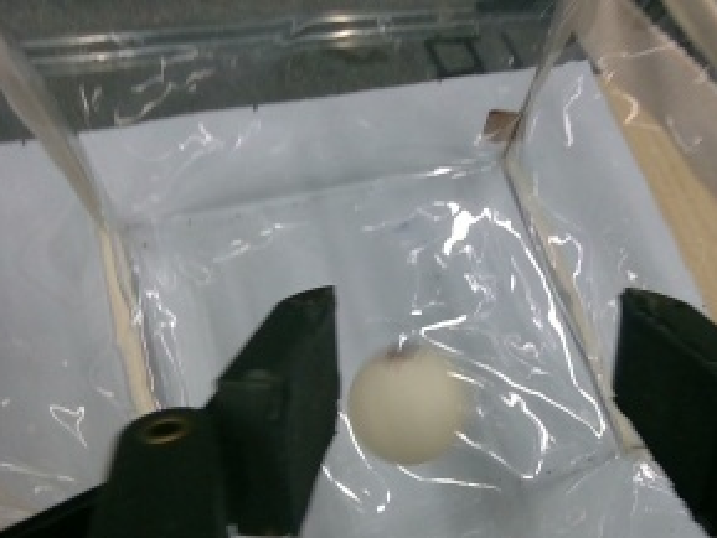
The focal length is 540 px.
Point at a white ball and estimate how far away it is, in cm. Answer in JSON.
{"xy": [405, 407], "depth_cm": 28.7}
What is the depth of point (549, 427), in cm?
30.3
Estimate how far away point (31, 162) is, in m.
0.297
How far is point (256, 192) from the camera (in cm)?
31.8
